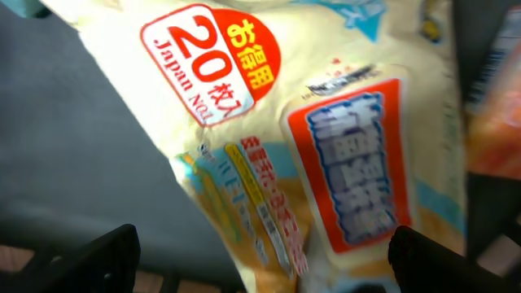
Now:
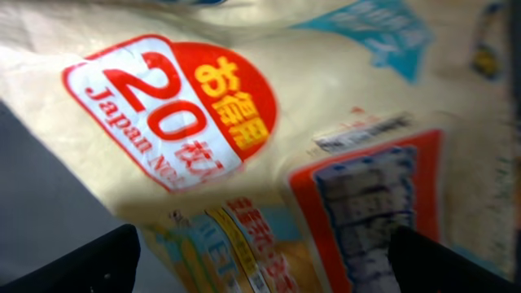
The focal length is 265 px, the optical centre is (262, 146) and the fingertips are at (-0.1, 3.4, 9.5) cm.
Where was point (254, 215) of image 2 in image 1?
[261, 154]
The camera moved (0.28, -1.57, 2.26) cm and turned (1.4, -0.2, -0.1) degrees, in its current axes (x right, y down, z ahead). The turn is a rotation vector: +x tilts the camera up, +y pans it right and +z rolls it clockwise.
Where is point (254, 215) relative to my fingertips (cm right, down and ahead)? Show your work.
Match in image 1: (261, 154)
Lens distortion: small
Corrected for the turn = (261, 154) rotated by (-1.4, 0.2, 0.1) degrees = (262, 160)
Shift in y = 160 - 215 = -55 px
Pixels from centre = 160 - 146 = 14 px
Depth = (focal length · move down - pixels from centre · move ahead) / shift = (265 · (-1.57) - 14 · 2.26) / (-55) = (-416.05 - 31.64) / (-55) = -447.69 / (-55) = 8.1 cm
Right of the camera = (x - centre x) · depth / focal length = (254 - 262) · 8.1 / 265 = -0.2 cm
Down from the camera = (y - centre y) · depth / focal length = (215 - 146) · 8.1 / 265 = 2.1 cm
From the fingertips = (right, down, depth) - fingertips = (-0.2, 2.1, 8.1) - (-0.1, 3.4, 9.5) = (-0.1, -1.3, -1.4) cm
Would the fingertips close on that exact spot? maybe
